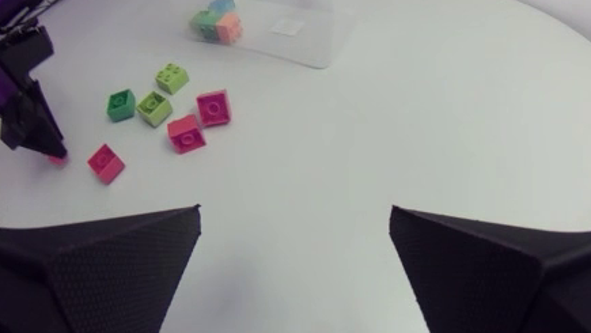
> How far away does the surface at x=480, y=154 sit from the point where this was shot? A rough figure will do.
It's roughly 11 in from the lens.
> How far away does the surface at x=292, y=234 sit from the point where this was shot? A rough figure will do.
It's roughly 10 in from the lens.
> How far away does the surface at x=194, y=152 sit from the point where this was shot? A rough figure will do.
It's roughly 12 in from the lens.
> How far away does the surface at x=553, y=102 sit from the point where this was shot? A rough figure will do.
It's roughly 12 in from the lens.
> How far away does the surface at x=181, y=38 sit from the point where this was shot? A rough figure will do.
It's roughly 17 in from the lens.
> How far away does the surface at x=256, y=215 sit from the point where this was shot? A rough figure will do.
It's roughly 11 in from the lens.
